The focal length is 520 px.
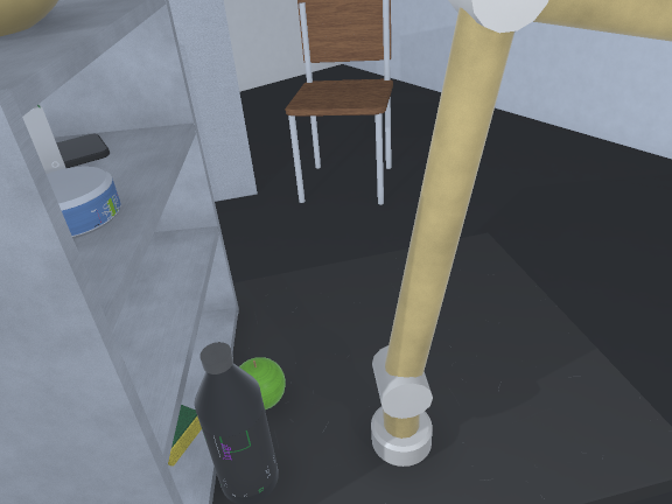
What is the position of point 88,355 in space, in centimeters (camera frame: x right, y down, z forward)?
(-17.0, 7.1, 35.2)

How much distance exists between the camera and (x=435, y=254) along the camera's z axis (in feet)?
1.516

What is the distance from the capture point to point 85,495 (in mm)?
442

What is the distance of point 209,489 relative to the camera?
0.585 meters

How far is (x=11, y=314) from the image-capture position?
1.078ft

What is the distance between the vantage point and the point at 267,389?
656mm

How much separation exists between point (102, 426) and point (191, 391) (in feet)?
1.040

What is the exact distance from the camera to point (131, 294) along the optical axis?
63.4 centimetres

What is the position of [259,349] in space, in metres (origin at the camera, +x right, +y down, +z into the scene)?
(-0.116, 0.147, 0.785)

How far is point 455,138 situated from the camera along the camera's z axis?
1.328 feet

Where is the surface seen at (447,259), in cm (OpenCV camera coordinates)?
(9.9, 0.7, 46.8)

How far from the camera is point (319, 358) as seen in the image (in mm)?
761

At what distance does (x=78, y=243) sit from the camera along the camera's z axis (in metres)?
0.438
